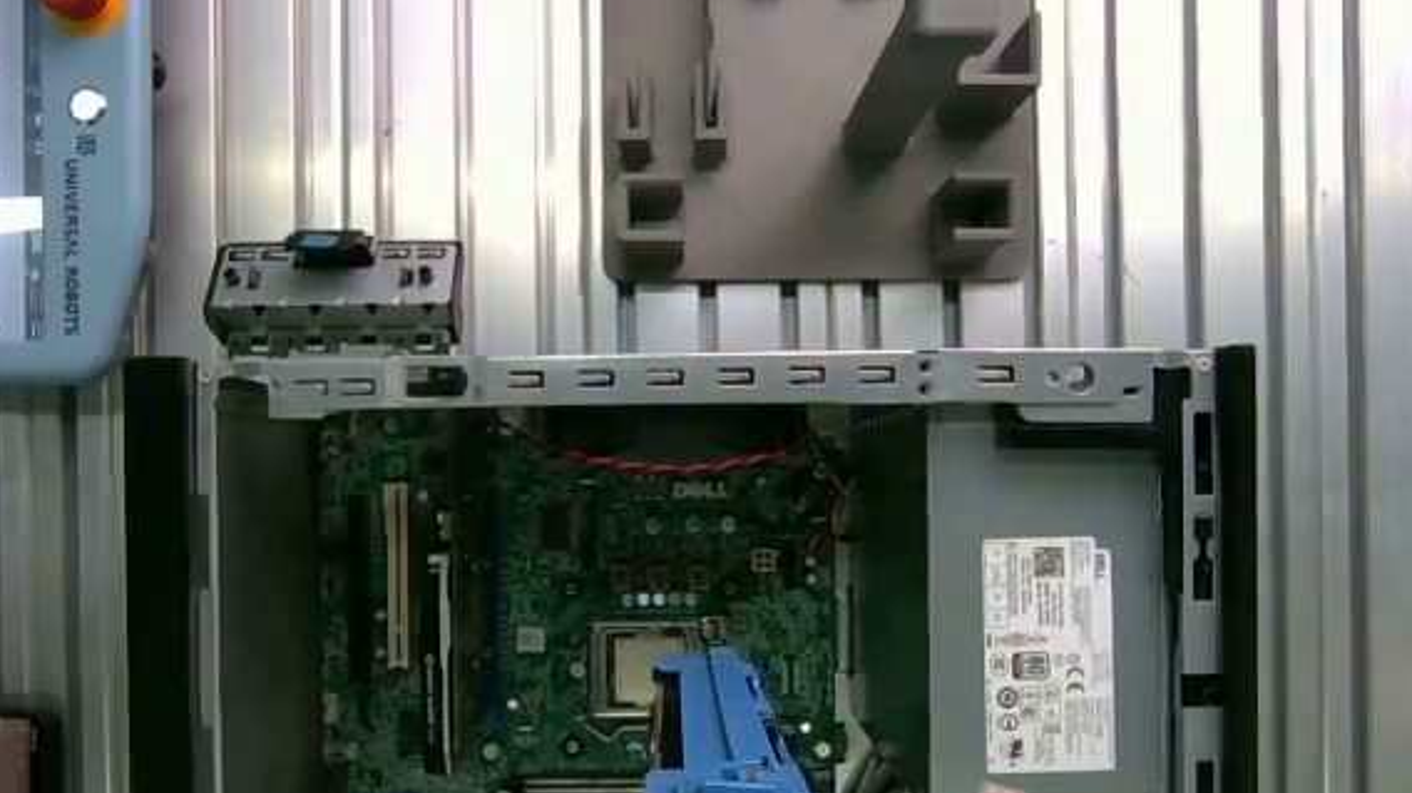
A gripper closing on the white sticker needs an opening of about 1.6 inches.
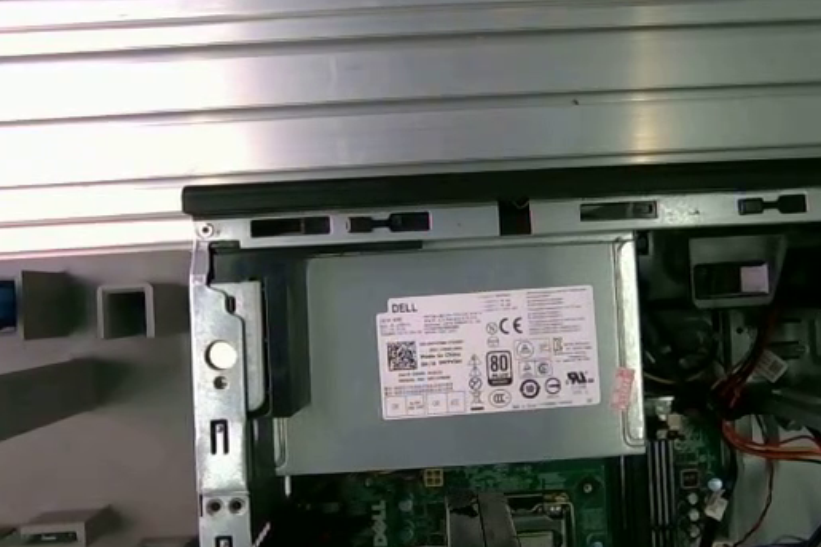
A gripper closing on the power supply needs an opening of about 2.9 inches.
